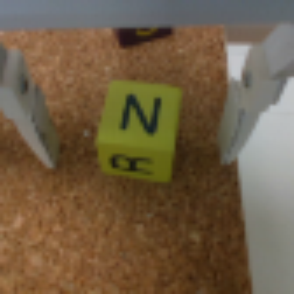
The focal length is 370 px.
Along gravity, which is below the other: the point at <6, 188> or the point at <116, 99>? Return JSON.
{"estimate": "point at <6, 188>"}
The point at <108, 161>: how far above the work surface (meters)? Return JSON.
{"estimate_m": 0.016}
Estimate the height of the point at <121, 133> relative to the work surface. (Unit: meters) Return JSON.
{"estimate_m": 0.034}
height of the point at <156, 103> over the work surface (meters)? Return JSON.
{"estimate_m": 0.034}
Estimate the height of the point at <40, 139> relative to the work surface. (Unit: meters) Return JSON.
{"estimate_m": 0.018}
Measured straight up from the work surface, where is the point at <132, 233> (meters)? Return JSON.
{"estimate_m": 0.000}
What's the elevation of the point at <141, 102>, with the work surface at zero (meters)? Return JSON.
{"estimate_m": 0.034}
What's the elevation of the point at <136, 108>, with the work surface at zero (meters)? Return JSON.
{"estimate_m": 0.034}
